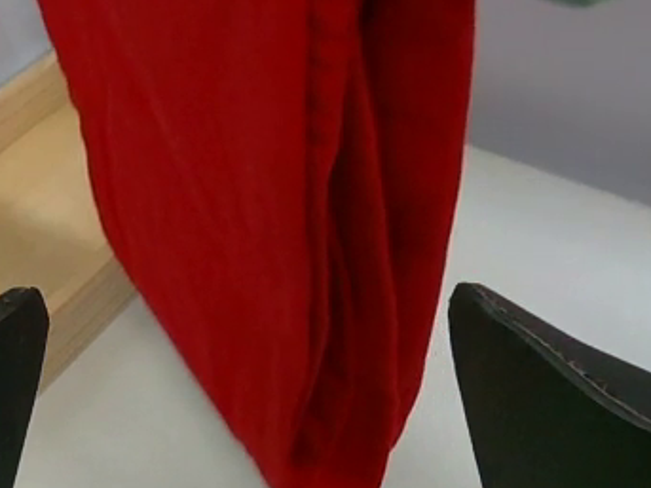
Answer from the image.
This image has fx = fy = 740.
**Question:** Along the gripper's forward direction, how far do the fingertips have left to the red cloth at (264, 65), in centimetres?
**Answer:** 6 centimetres ahead.

